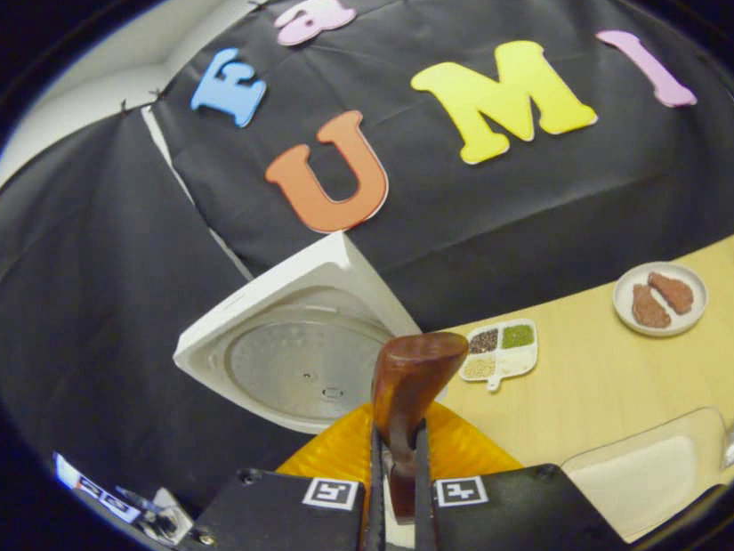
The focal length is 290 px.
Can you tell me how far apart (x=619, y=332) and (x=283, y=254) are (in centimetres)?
84.5

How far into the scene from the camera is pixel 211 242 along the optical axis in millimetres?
753

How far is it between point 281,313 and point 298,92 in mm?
717

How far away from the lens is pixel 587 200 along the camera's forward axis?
472 millimetres

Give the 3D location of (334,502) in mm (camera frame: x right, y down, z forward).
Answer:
(-11, 68, 52)

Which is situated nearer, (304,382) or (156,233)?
(304,382)

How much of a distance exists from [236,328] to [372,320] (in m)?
0.107

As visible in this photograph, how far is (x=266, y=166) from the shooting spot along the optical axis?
2.320 ft

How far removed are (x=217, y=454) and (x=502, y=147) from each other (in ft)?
4.306

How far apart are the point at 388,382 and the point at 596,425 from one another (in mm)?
403

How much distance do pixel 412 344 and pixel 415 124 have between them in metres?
0.638

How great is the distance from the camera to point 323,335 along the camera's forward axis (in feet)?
0.700

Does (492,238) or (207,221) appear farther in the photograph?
(207,221)

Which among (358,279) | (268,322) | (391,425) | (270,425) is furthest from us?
(270,425)

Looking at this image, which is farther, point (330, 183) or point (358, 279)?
point (330, 183)

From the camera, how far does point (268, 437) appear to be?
33.28 inches

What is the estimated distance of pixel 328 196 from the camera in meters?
0.705

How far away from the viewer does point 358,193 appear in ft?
2.229

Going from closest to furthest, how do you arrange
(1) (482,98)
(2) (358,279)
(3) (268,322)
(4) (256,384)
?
(2) (358,279) < (3) (268,322) < (4) (256,384) < (1) (482,98)

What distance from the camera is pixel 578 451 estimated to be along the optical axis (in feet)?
0.752

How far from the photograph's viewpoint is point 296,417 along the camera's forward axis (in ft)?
0.893

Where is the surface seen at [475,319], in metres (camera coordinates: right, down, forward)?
(0.287, 0.130, 0.708)

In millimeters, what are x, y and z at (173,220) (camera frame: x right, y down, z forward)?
(-602, -200, 717)
